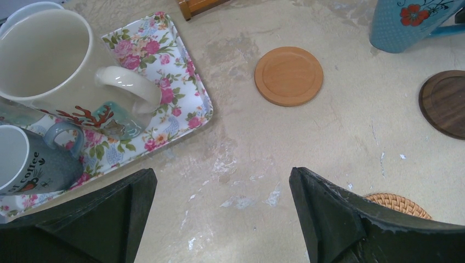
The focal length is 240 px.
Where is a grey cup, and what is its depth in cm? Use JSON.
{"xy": [41, 167], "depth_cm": 23.8}
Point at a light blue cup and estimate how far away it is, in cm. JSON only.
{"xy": [407, 19], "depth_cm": 25.0}
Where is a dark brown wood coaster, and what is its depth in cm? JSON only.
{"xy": [441, 98], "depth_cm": 28.0}
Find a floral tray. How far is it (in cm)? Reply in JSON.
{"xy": [146, 46], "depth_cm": 36.2}
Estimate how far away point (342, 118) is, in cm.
29.2
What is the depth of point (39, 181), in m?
0.24
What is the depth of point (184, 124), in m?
0.31
